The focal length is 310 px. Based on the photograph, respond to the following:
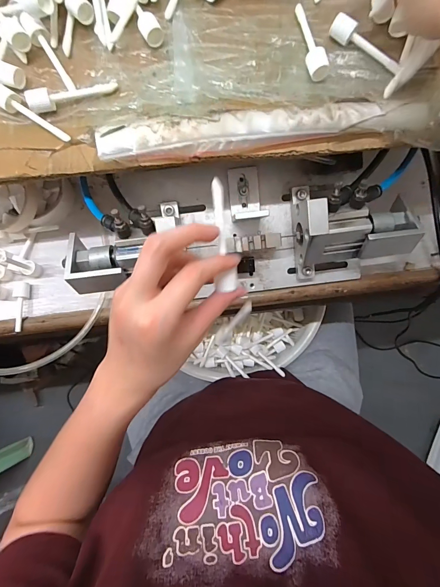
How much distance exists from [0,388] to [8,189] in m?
1.056

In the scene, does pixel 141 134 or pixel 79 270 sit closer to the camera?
pixel 141 134

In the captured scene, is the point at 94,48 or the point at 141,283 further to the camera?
the point at 94,48

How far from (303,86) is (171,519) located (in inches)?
15.35

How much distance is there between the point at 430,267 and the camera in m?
0.416

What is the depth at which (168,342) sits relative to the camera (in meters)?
0.207

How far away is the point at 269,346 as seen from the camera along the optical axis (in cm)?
59.3

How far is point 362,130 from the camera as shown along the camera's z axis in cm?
28.4

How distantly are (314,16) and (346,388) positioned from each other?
508 millimetres

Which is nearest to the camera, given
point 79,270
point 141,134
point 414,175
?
point 141,134

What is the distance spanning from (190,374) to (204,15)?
1.610 feet

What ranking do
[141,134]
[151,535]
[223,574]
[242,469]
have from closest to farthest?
[223,574] < [151,535] < [242,469] < [141,134]

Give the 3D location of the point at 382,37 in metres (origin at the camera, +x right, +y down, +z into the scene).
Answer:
(0.158, -0.249, 0.302)

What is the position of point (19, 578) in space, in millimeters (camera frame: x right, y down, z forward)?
(-153, 218, 237)

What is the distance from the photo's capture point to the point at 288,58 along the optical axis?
0.303 meters

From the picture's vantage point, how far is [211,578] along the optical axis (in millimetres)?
191

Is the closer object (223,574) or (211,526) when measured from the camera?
(223,574)

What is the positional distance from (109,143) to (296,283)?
0.862ft

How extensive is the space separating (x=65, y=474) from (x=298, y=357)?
0.407 meters

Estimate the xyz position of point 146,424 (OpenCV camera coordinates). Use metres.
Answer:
(-0.120, 0.214, 0.507)

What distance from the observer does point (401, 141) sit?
28.3 cm

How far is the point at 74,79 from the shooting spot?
0.302m

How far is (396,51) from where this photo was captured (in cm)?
29.9
